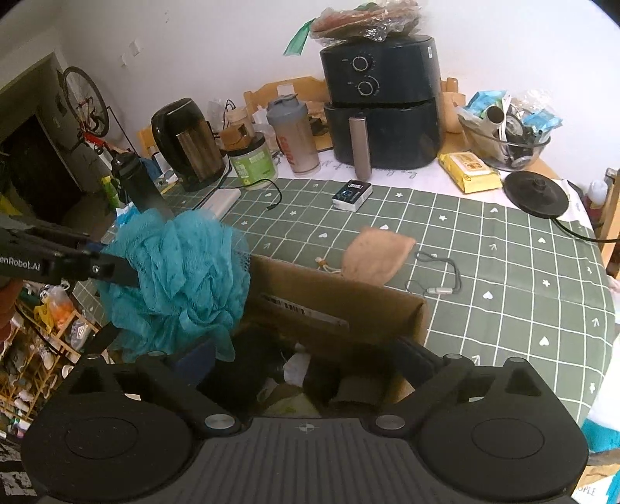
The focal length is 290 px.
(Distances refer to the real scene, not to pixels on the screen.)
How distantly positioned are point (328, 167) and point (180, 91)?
1101mm

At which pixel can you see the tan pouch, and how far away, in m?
[378, 254], 0.444 m

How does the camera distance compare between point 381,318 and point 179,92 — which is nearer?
point 381,318

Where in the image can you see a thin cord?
[440,290]

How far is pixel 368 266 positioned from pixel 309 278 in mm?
206

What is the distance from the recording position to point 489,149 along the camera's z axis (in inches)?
19.10

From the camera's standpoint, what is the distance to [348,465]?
4.4 cm

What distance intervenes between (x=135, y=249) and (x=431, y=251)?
407mm

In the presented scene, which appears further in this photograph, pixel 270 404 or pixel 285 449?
pixel 270 404

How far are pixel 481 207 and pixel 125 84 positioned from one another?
2.037 meters

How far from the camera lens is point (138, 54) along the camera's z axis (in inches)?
43.09

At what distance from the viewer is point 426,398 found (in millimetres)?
65

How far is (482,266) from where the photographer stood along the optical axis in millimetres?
385

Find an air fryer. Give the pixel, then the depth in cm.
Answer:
(382,103), 51.0 cm

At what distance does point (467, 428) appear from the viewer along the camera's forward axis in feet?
0.162

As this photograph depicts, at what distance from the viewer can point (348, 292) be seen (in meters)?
0.234

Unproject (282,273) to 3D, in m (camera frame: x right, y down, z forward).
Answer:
(-0.021, 0.003, 0.263)

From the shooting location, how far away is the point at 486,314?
0.336m

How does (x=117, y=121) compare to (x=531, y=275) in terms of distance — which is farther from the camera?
(x=117, y=121)

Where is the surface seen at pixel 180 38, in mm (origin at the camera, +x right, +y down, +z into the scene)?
(-588, -1084, 942)
